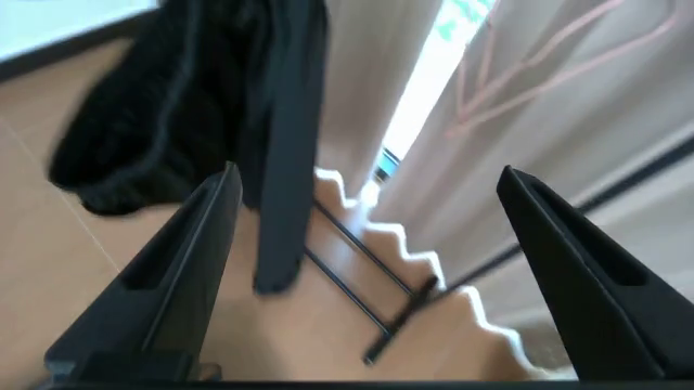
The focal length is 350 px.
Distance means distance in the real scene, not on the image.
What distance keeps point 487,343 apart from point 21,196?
1.622 m

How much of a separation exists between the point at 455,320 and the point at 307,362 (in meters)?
0.541

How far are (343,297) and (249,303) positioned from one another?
303 millimetres

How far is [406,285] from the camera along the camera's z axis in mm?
1238

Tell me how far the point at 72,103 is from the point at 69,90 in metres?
0.057

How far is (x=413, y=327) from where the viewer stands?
1186 millimetres

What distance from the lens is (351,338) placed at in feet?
3.681

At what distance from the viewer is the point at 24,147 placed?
1174 mm

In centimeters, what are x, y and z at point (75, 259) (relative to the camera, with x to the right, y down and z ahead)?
(-82.0, 20.1, 105.5)

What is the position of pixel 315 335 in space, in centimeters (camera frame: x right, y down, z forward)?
(-9.2, 44.7, 110.1)

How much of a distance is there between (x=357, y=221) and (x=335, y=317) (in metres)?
0.353

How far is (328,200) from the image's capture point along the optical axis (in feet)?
4.326

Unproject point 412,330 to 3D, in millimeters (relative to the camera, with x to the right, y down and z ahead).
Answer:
(231, 464, 1179)

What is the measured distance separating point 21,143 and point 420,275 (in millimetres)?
1455

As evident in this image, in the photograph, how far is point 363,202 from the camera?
134.7 cm

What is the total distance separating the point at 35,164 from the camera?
115.7cm

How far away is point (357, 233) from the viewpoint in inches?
50.51

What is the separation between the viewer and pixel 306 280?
3.857ft
